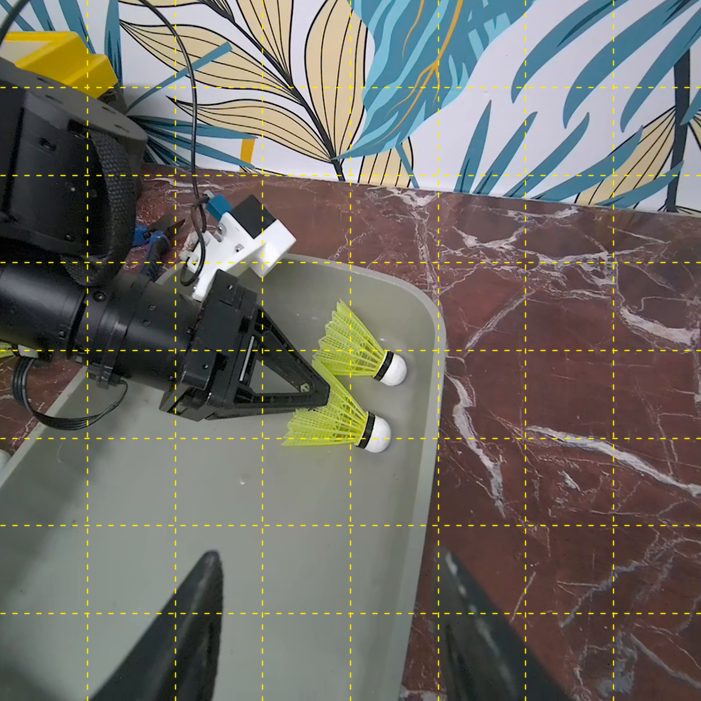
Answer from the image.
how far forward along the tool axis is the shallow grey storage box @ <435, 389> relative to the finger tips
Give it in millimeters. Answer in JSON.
{"answer_mm": 167}
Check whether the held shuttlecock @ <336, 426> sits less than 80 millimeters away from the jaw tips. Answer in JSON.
{"answer": false}
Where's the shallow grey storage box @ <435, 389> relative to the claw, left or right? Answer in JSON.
{"answer": "right"}
